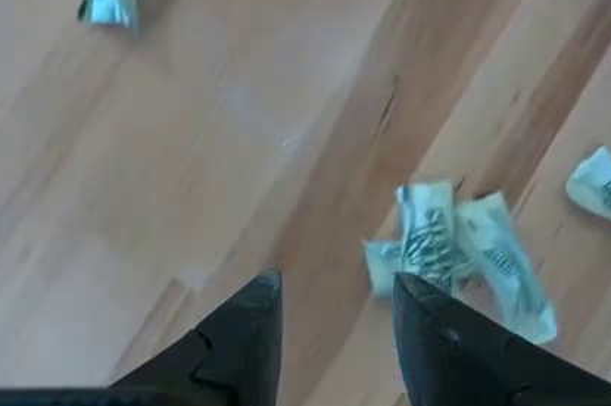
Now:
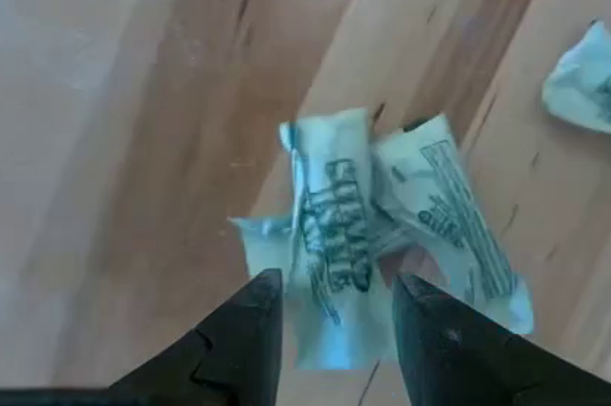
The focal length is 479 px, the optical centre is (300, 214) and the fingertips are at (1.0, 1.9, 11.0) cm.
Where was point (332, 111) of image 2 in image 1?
[430, 180]
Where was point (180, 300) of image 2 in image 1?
[322, 290]
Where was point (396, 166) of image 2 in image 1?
[470, 220]
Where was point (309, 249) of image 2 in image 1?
[412, 264]
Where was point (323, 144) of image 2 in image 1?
[423, 200]
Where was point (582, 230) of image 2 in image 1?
[588, 282]
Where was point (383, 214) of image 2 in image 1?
[460, 250]
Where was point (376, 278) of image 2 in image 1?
[455, 291]
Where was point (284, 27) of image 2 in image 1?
[409, 124]
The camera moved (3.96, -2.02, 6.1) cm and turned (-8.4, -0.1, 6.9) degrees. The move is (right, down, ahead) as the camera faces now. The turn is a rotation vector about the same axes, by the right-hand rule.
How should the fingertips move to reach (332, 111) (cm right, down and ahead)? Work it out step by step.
In image 1: (430, 180)
Lens distortion: small
Corrected for the turn = (430, 180) rotated by (8.4, 0.1, -6.9) degrees = (425, 92)
Parallax in x = 425 - 332 = 93 px
Pixels from centre = 425 - 300 = 125 px
Depth = (focal length * move right - pixels from centre * move ahead) / parallax = (479 * 3.96 - 125 * 6.1) / 93 = (1896.84 - 762.5) / 93 = 1134.34 / 93 = 12.2 cm
Right of the camera = (x - centre x) * depth / focal length = (332 - 300) * 12.2 / 479 = 0.8 cm
Down from the camera = (y - centre y) * depth / focal length = (111 - 214) * 12.2 / 479 = -2.6 cm
From the fingertips = (right, down, depth) - fingertips = (0.8, -2.6, 12.2) - (1.0, 1.9, 11.0) = (-0.2, -4.5, 1.2) cm
Would closing now pinch that exact spot? no
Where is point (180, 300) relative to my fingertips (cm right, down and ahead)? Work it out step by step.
In image 1: (322, 290)
Lens distortion: small
Corrected for the turn = (322, 290) rotated by (8.4, 0.1, -6.9) degrees = (327, 216)
Parallax in x = 327 - 180 = 147 px
Pixels from centre = 327 - 300 = 27 px
Depth = (focal length * move right - pixels from centre * move ahead) / parallax = (479 * 3.96 - 27 * 6.1) / 147 = (1896.84 - 164.7) / 147 = 1732.14 / 147 = 11.8 cm
Right of the camera = (x - centre x) * depth / focal length = (180 - 300) * 11.8 / 479 = -3.0 cm
Down from the camera = (y - centre y) * depth / focal length = (300 - 214) * 11.8 / 479 = 2.1 cm
From the fingertips = (right, down, depth) - fingertips = (-3.0, 2.1, 11.8) - (1.0, 1.9, 11.0) = (-4.0, 0.2, 0.8) cm
Would closing now pinch that exact spot? maybe
